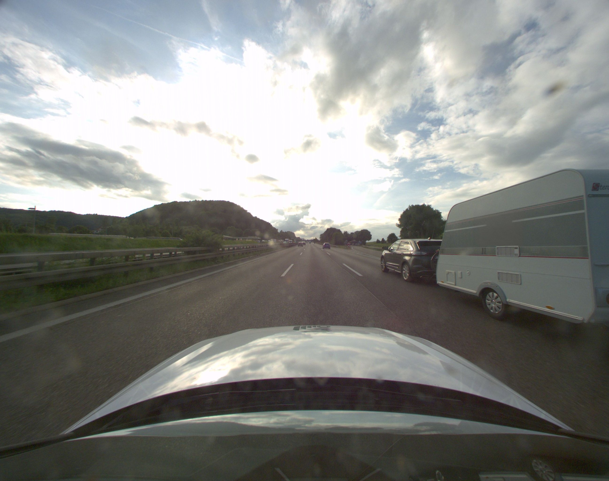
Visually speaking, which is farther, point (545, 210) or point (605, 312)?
point (545, 210)

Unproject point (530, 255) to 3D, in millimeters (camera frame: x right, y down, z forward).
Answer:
(3519, 257, 3610)

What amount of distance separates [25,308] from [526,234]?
1004 centimetres

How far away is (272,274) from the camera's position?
1097 cm

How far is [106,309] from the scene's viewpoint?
530 cm

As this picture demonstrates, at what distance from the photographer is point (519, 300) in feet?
12.7

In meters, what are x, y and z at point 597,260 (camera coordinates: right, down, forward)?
(3.55, 0.26, 2.81)

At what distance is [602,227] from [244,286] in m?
8.00

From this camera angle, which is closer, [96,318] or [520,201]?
[520,201]

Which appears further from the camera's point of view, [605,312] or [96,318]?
[96,318]

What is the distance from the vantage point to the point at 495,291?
14.4 feet

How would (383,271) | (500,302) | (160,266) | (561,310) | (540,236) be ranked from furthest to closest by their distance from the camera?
(383,271) > (160,266) > (500,302) > (540,236) > (561,310)

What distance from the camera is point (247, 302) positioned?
5794mm

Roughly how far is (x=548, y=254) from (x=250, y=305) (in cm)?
561

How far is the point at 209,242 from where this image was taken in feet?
49.9

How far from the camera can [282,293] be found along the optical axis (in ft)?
22.6

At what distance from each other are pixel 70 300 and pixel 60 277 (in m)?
0.70

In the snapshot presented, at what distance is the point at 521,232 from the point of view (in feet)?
12.5

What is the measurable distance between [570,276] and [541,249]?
1.67 ft

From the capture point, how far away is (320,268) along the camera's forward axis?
44.0ft

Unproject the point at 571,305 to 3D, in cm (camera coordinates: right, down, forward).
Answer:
(357, 88, 309)

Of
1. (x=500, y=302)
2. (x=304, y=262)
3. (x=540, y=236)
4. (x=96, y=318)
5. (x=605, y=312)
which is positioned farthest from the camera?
(x=304, y=262)

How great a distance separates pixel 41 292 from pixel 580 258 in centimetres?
1088
